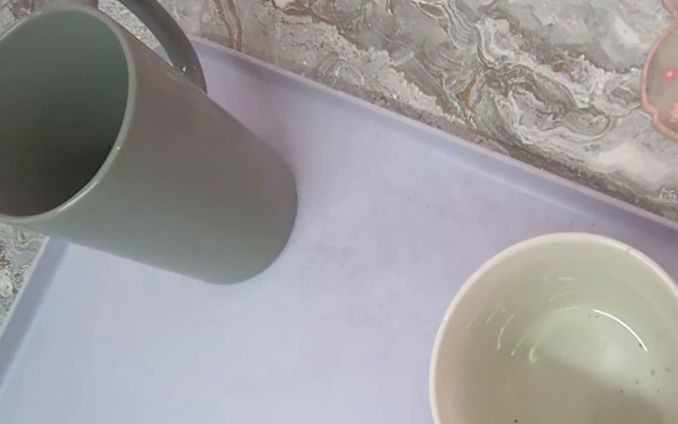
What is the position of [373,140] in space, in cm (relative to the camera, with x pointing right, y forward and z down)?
(2.1, 32.2, -3.4)

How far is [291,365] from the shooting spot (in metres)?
0.31

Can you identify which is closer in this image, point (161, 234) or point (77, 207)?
point (77, 207)

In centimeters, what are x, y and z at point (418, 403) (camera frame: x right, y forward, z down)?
(3.9, 27.1, 8.6)

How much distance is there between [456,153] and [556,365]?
0.366ft

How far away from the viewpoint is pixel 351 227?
31.4 cm

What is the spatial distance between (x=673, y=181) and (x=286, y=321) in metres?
0.20

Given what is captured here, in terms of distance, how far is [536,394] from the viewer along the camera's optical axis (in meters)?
0.24

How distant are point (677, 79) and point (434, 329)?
0.16 m

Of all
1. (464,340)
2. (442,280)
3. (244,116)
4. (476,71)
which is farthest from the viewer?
(244,116)

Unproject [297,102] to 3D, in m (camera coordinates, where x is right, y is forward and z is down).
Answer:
(-0.018, 0.350, -0.054)

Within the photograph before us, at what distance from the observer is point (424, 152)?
12.09 inches

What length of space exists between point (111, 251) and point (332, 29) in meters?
0.17

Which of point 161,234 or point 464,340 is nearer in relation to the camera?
point 464,340

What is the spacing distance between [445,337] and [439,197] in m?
0.12

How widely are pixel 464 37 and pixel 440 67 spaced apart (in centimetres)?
1.9

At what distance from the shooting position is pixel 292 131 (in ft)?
1.14

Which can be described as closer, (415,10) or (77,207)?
(77,207)

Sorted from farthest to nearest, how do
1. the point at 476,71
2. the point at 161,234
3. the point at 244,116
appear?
1. the point at 244,116
2. the point at 476,71
3. the point at 161,234

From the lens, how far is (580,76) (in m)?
0.28

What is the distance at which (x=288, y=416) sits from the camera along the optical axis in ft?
0.98

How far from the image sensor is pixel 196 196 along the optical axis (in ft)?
0.87

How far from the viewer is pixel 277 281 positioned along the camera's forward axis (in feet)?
1.06
